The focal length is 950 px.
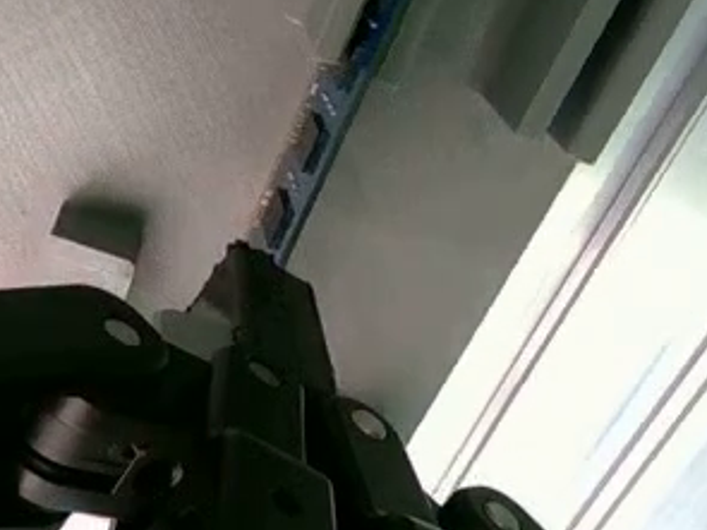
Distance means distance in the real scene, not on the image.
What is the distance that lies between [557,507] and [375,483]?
0.14 metres

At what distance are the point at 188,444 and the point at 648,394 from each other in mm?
144

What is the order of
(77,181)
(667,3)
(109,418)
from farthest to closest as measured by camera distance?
(77,181), (667,3), (109,418)

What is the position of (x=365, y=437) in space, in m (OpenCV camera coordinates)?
(0.001, 0.023, 0.126)

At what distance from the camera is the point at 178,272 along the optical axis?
19.3cm

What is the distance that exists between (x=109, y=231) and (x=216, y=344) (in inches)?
2.34

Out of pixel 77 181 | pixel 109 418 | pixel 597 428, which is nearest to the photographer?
pixel 109 418

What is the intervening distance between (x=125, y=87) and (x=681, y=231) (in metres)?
0.12

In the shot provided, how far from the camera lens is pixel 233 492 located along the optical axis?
91mm

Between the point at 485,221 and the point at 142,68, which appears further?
the point at 485,221

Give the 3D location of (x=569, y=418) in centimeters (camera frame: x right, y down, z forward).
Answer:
(4.9, 3.6, 22.7)

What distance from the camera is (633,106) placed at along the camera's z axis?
0.20 m

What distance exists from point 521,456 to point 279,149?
0.319ft

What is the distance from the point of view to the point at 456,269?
200 mm

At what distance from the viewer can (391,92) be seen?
18.2cm

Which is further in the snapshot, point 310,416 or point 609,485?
point 609,485

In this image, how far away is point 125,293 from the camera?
180mm

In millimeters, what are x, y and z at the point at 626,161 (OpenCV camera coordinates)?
(52, -19, 201)

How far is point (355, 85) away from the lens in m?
0.15

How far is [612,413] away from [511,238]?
0.06 metres

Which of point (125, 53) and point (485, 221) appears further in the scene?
point (485, 221)

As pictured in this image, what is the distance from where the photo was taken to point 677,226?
20.8cm

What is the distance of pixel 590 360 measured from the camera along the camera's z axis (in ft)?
0.72
